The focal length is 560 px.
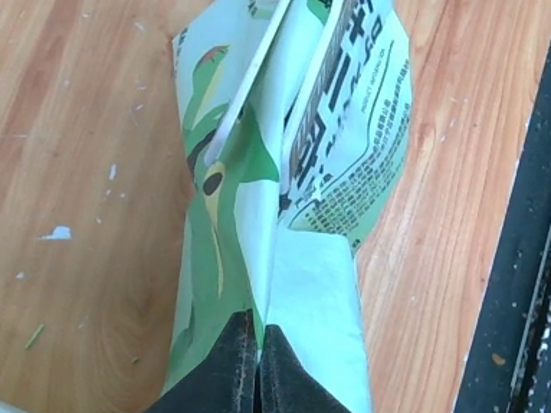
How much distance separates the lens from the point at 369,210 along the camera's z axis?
23.3 centimetres

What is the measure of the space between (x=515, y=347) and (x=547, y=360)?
0.021 metres

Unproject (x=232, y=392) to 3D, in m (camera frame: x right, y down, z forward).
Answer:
(-0.007, 0.030, 0.090)

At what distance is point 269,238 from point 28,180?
0.206m

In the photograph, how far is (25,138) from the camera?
0.960 ft

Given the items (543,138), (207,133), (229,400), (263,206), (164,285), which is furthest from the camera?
(543,138)

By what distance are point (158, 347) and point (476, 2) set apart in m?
0.268

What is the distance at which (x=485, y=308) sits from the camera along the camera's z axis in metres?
0.324

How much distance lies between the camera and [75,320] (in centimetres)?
27.6

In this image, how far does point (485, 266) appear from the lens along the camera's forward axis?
309mm

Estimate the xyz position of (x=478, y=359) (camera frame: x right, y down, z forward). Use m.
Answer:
(0.116, 0.087, 0.317)

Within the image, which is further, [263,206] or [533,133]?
[533,133]

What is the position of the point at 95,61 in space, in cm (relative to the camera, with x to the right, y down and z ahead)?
(-9.6, -7.7, 30.6)

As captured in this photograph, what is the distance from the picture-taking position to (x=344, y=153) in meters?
0.206

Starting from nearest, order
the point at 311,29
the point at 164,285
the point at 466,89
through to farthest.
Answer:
the point at 311,29 < the point at 164,285 < the point at 466,89

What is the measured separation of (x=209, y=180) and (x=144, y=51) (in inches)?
6.87

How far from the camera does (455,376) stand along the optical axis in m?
0.294

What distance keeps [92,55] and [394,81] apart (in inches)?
6.65

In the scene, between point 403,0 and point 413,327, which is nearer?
point 413,327

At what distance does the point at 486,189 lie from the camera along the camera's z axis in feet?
1.048

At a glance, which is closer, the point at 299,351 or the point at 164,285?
the point at 299,351

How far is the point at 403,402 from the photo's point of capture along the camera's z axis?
0.946ft

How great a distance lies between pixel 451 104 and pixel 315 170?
6.62 inches
